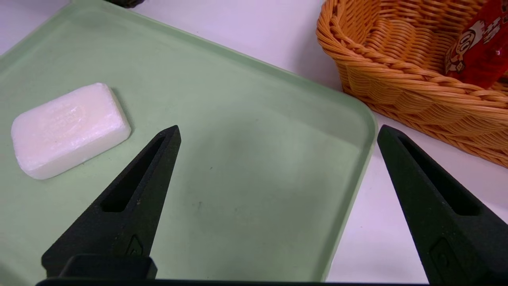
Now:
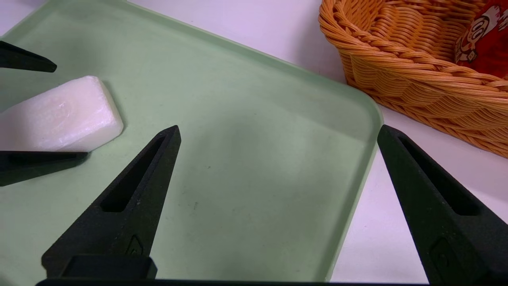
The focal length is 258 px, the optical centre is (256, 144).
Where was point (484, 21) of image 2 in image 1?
[471, 35]
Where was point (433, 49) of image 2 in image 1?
[425, 60]
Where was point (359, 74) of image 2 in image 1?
[354, 82]
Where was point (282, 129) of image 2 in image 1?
[281, 134]
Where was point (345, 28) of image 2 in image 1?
[340, 41]
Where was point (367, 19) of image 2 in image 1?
[362, 31]
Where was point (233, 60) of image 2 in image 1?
[235, 68]
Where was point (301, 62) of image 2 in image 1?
[299, 71]
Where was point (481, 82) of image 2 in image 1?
[465, 92]
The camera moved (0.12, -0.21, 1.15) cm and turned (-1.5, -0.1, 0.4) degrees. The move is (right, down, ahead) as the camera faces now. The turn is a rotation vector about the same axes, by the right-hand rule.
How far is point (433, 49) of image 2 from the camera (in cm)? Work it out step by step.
In image 1: (425, 60)
Lens distortion: small
With the camera's turn undone = (425, 60) rotated by (1.5, 0.1, -0.4) degrees = (427, 51)
Disparity in x = 427 - 433 = -6 px, too small to triangulate
Depth by eye ≈ 25.5 cm
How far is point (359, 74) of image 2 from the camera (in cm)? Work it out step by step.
In image 1: (354, 82)
Lens distortion: small
With the camera's turn undone = (354, 82) rotated by (1.5, 0.1, -0.4) degrees = (355, 74)
Disparity in x = 355 - 359 = -4 px, too small to triangulate
Depth by eye ≈ 20.8 cm
